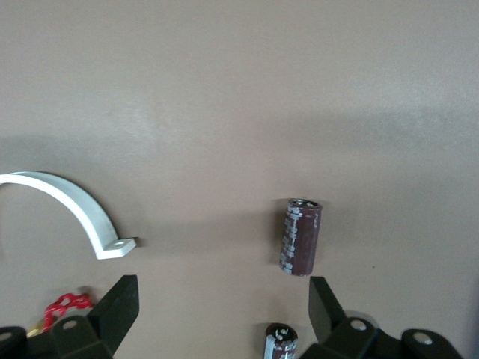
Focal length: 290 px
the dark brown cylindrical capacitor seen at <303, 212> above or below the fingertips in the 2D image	Above.
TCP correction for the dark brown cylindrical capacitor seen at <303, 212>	Right by 6.1 centimetres / up by 3.1 centimetres.
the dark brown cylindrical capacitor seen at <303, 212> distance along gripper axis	7.6 centimetres.
